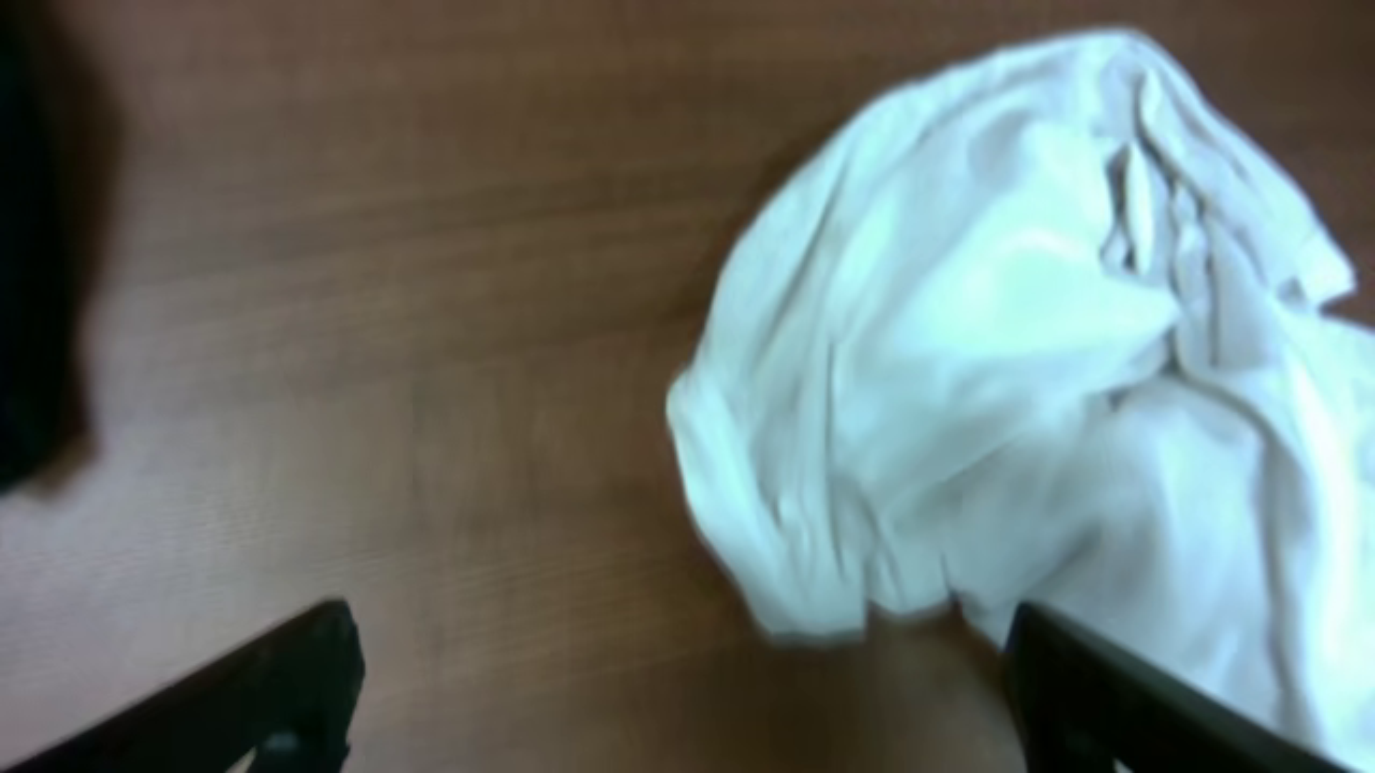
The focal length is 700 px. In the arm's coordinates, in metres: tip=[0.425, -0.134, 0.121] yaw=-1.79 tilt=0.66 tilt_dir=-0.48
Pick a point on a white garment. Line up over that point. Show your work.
White garment: at (1023, 394)
Going straight down, the gripper lands at: (601, 565)
Gap right in the image ≈ 0.127 m
Gap up in the image ≈ 0.055 m
Image right, in the arm's axes = (cos(yaw), sin(yaw)) = (cos(-1.79), sin(-1.79)) = (-0.217, -0.976)
Image up, in the arm's axes = (-sin(yaw), cos(yaw)) = (0.976, -0.217)
Move = gap right * image right + gap up * image up = 0.127 * (-0.217, -0.976) + 0.055 * (0.976, -0.217) = (0.026, -0.136) m
Target = tip + move = (0.425, -0.134) + (0.026, -0.136) = (0.451, -0.270) m
Distance to move = sqrt(0.026^2 + (-0.136)^2) = 0.138 m
Lined up to begin with (within 0.02 m)? 0.138 >= 0.02, so no
